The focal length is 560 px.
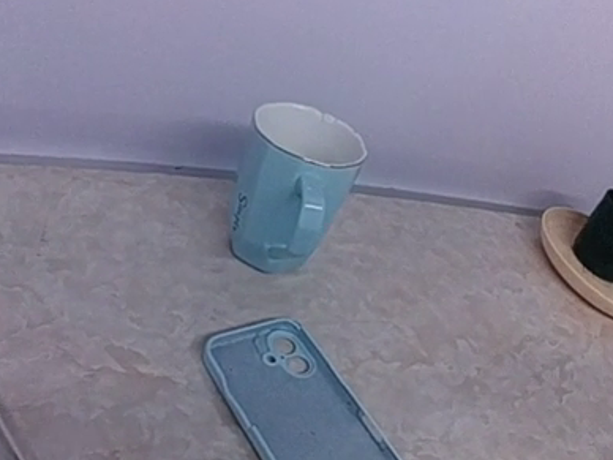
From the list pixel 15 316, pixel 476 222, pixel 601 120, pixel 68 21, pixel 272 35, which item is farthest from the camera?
pixel 601 120

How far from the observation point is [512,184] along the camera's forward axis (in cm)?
68.9

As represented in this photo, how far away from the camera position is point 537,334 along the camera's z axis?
1.579 feet

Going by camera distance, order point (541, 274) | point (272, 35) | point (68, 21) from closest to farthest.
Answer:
point (68, 21), point (272, 35), point (541, 274)

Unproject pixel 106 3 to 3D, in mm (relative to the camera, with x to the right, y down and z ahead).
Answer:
(-162, -180, 404)

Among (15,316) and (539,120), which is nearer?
(15,316)

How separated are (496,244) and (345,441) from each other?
0.345 meters

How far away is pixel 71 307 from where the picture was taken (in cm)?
34.1

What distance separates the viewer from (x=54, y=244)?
0.379 metres

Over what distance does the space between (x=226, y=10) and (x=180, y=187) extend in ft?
0.509

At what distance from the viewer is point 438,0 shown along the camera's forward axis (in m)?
0.489

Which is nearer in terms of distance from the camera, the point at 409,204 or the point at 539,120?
the point at 409,204

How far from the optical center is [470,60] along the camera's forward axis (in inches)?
21.49

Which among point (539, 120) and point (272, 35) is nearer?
point (272, 35)

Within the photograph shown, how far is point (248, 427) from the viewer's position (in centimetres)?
30.6

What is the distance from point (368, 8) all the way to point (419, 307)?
269mm

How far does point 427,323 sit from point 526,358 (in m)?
0.098

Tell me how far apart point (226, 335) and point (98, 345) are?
83mm

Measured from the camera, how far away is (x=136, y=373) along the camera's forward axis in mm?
320

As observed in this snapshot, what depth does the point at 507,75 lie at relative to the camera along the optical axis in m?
0.571

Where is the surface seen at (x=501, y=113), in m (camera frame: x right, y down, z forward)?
(0.220, -0.137, 0.604)

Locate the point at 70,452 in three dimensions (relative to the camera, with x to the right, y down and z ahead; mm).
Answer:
(-129, 115, 265)

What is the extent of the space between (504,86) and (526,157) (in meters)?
0.125
